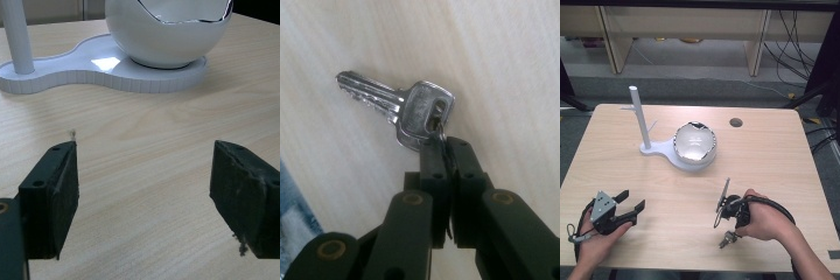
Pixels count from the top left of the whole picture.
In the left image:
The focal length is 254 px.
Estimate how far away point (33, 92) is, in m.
0.255
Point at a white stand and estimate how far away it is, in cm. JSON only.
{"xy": [70, 73], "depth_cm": 27.0}
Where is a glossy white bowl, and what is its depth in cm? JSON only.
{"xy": [166, 31], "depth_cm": 23.1}
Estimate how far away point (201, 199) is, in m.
0.162
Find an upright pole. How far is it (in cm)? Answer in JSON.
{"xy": [17, 35], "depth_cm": 23.7}
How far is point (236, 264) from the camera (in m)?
0.129
